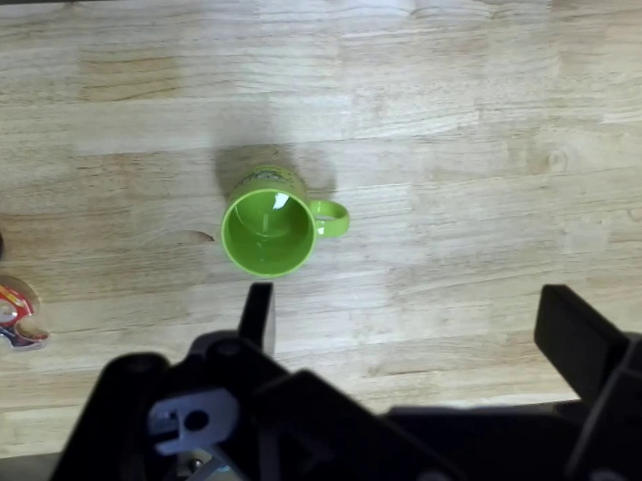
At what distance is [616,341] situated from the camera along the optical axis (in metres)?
0.126

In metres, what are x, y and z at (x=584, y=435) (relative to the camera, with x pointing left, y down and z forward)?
(-0.042, 0.031, 0.079)

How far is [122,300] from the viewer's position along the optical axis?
1.814 ft

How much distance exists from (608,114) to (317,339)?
409 millimetres

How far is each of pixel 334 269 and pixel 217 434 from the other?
0.451m

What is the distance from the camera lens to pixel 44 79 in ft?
1.511

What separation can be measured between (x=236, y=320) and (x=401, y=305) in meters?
0.198

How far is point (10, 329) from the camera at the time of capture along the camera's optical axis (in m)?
0.536

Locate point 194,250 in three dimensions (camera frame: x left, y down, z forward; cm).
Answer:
(14.0, 1.2, 53.9)

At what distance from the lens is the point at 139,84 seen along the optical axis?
0.470 metres

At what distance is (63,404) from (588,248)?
0.662 meters

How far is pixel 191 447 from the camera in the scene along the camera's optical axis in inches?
4.55

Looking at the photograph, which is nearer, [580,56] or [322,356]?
[580,56]

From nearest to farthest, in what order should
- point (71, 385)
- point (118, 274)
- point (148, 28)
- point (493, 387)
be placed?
1. point (148, 28)
2. point (118, 274)
3. point (71, 385)
4. point (493, 387)

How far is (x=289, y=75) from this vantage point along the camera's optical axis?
18.91 inches

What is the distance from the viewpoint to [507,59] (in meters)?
0.495

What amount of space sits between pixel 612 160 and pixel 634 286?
0.571ft

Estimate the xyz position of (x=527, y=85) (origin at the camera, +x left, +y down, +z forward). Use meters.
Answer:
(-0.212, -0.159, 0.507)

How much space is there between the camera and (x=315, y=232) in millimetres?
443

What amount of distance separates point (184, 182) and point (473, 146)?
307mm

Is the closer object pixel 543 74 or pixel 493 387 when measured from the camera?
pixel 543 74

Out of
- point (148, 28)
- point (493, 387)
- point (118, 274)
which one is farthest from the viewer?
point (493, 387)

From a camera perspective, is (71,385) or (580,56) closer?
(580,56)
